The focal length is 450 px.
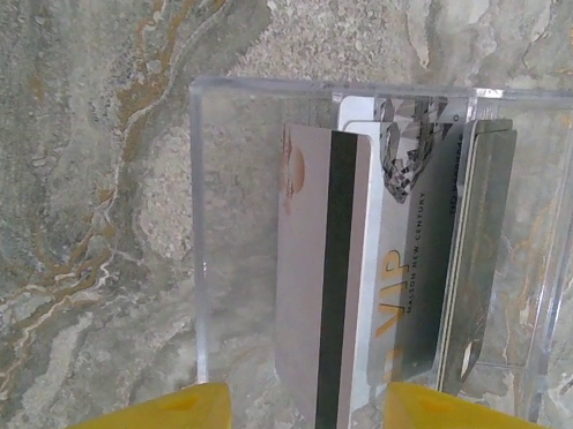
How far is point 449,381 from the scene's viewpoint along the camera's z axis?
13.0 cm

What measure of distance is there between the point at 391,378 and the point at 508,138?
0.270ft

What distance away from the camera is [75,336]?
0.20 metres

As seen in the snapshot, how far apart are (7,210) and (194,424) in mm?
165

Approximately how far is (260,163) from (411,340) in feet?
0.28

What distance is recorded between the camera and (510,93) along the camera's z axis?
15.4cm

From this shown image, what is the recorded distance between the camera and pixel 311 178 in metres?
0.13

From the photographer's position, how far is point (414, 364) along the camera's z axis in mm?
148

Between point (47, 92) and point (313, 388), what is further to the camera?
point (47, 92)

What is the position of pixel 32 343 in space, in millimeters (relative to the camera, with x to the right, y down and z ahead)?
(-117, 60, 209)

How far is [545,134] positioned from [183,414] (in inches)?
5.81

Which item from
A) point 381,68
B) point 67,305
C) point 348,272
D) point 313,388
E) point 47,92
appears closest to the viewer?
point 348,272

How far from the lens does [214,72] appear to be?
0.17 m

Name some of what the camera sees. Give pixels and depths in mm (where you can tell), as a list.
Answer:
- dark card (482,249): 130 mm
- whitish-pink card (300,295): 141 mm
- clear plastic box (235,226)
- credit cards (387,341): 136 mm
- silvery VIP card (401,307): 136 mm

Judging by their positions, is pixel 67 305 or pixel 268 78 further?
pixel 67 305

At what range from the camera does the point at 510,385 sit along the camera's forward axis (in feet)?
0.58

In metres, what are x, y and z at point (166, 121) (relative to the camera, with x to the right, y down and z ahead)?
(-0.045, -0.035, 0.175)

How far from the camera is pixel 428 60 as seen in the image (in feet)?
0.51
